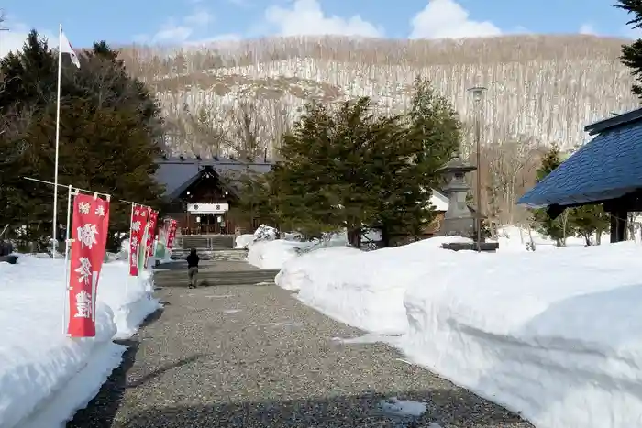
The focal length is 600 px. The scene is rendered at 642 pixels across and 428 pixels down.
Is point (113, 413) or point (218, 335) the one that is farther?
point (218, 335)

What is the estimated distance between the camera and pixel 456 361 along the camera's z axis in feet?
22.7

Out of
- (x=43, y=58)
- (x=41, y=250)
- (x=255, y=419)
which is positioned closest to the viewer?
(x=255, y=419)

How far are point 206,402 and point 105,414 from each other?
92cm

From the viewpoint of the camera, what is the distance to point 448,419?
527cm

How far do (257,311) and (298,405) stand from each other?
7.41 m

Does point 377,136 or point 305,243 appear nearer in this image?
point 377,136

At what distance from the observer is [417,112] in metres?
51.3

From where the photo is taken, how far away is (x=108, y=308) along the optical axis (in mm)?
9453

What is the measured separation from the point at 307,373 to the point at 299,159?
554 inches

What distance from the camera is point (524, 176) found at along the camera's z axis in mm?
59812

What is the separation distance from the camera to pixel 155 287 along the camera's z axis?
62.5ft

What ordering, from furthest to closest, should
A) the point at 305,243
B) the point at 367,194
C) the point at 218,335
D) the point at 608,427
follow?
1. the point at 305,243
2. the point at 367,194
3. the point at 218,335
4. the point at 608,427

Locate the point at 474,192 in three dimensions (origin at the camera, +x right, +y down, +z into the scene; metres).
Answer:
(13.63, -1.87, 53.22)

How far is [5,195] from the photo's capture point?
2067 cm

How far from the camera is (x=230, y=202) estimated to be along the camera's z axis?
48.0 metres

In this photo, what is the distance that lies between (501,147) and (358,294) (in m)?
58.7

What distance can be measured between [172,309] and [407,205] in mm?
9464

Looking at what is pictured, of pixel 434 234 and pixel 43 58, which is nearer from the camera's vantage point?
pixel 434 234

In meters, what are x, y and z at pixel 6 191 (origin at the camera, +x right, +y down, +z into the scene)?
(-10.85, -0.79, 20.72)

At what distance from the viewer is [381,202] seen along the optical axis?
19.8 m

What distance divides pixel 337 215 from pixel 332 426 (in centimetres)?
1427

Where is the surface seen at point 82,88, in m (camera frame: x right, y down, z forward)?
(-15.91, -8.37, 39.94)
